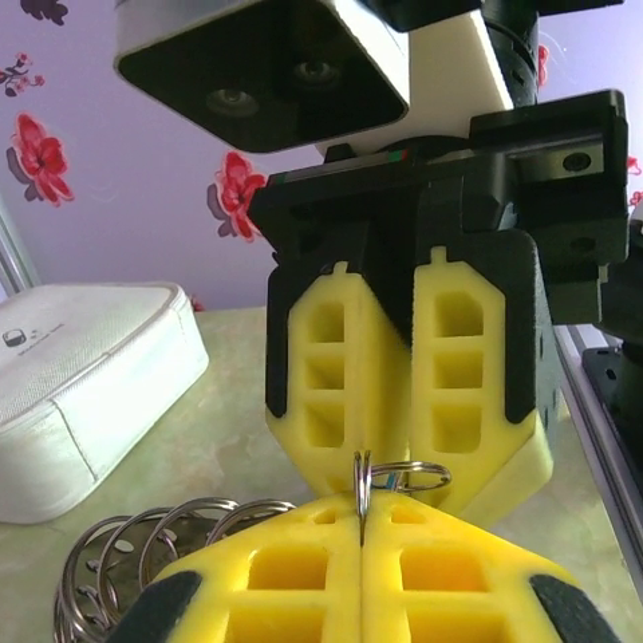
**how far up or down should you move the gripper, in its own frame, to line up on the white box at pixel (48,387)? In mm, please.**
It's 172 millimeters down in the gripper's frame.

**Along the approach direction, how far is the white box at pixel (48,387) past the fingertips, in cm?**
About 25.7 centimeters.

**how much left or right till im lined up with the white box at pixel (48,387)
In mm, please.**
Maybe 246 millimeters to the left.

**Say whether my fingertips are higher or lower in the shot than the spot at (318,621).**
The fingertips are higher in the shot.

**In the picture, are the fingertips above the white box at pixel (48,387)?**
No.

